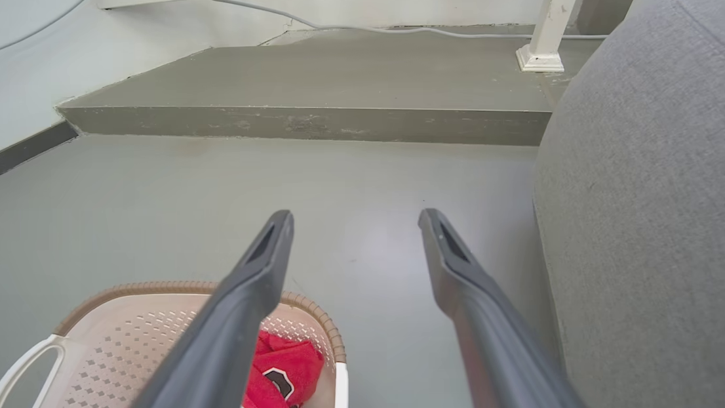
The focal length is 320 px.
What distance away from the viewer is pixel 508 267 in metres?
0.421

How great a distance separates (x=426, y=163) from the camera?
54.3 centimetres

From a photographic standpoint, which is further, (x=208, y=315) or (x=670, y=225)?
(x=670, y=225)

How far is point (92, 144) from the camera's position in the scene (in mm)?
655

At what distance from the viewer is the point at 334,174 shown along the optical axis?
54.4 centimetres

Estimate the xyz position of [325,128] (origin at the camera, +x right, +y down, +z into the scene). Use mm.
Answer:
(-67, -138, 581)

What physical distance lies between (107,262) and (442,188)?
53.2cm

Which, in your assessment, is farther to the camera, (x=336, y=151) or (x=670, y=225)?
(x=336, y=151)

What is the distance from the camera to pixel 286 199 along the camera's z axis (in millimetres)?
518

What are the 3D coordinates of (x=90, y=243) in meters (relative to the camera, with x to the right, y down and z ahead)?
(-0.446, 0.065, 0.494)

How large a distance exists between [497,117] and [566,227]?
0.290 m

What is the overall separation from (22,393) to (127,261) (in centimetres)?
19.6

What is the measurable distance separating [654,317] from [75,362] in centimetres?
44.7

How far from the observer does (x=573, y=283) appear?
0.262 metres

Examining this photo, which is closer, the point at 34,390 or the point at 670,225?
the point at 670,225

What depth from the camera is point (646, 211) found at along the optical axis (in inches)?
7.44

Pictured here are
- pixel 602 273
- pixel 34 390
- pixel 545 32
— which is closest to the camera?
pixel 602 273

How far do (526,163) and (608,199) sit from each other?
0.323 meters

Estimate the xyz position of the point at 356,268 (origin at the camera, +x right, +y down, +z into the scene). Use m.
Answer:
(-0.008, 0.087, 0.437)

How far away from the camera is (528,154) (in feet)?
1.764

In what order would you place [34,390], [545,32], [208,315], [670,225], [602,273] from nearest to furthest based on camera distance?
[208,315] → [670,225] → [602,273] → [34,390] → [545,32]

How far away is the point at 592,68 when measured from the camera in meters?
0.277

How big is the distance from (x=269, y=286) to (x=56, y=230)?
26.32 inches
